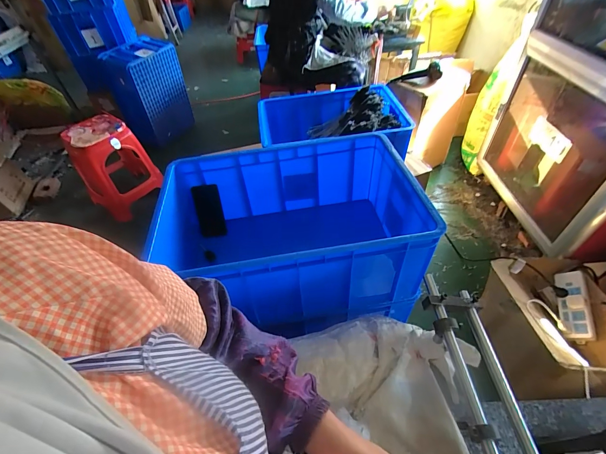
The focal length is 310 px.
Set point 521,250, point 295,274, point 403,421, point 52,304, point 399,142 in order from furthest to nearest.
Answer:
point 521,250
point 399,142
point 295,274
point 403,421
point 52,304

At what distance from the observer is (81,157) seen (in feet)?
5.381

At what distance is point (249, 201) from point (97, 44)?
2056mm

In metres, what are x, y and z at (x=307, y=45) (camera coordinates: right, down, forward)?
(0.023, -1.000, 1.686)

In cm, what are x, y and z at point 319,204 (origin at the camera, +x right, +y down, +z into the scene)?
(5.4, -7.5, 102.9)

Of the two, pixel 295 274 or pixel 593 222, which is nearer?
pixel 295 274

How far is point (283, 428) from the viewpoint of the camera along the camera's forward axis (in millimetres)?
329

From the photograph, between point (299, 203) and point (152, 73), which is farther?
point (152, 73)

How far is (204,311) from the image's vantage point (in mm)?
366

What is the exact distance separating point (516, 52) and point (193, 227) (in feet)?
5.302

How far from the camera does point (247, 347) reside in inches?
14.27

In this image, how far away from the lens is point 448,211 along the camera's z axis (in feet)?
5.525

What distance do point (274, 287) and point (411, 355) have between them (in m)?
0.297

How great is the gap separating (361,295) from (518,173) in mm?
1594

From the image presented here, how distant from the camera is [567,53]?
1098 mm

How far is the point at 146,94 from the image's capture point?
217.2cm

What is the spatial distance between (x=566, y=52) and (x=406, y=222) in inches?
37.57

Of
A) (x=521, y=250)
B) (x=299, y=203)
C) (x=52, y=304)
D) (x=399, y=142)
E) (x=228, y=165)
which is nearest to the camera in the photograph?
(x=52, y=304)

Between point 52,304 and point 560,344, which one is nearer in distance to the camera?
point 52,304

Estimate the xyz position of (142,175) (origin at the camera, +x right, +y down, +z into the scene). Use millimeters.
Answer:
(-1164, -377, 2193)

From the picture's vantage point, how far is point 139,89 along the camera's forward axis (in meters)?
2.119

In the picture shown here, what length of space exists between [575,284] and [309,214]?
93.1 cm

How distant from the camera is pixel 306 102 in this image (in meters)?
1.542
